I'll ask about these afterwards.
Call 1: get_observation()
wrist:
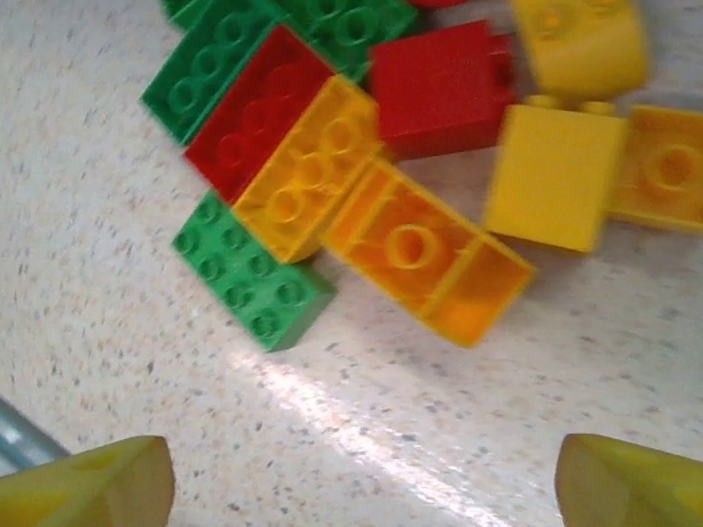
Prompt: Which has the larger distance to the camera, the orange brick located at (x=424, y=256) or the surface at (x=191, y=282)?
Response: The surface at (x=191, y=282)

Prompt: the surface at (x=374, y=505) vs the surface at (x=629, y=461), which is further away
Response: The surface at (x=374, y=505)

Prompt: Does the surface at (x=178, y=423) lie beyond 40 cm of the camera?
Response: No

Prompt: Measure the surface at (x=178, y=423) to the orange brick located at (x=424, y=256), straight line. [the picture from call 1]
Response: 14.6 cm

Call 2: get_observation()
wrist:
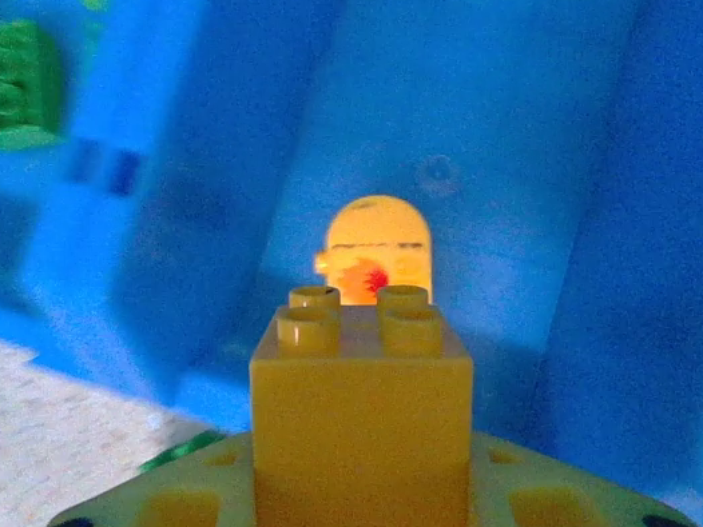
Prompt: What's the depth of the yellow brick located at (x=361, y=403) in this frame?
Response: 7.1 cm

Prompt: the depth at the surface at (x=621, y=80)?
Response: 22.0 cm

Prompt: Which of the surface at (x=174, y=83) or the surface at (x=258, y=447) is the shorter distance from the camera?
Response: The surface at (x=258, y=447)

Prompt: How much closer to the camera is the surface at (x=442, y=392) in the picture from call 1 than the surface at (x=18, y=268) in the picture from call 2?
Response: 4.6 cm

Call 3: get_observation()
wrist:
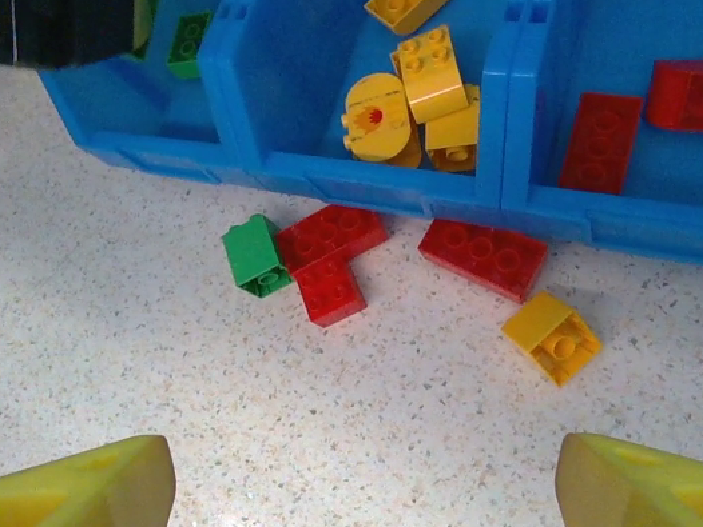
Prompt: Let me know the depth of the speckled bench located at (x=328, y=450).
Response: 30.3 cm

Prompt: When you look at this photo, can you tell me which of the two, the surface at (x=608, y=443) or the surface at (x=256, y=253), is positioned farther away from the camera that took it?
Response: The surface at (x=256, y=253)

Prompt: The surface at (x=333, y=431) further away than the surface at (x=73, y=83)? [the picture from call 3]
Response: No

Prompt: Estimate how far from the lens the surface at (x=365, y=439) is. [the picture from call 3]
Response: 29.8 cm

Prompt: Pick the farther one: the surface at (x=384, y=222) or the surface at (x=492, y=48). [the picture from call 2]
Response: The surface at (x=492, y=48)

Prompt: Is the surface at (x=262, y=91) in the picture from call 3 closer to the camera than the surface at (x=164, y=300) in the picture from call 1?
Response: No

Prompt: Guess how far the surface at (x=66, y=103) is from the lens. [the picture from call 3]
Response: 35.7 cm

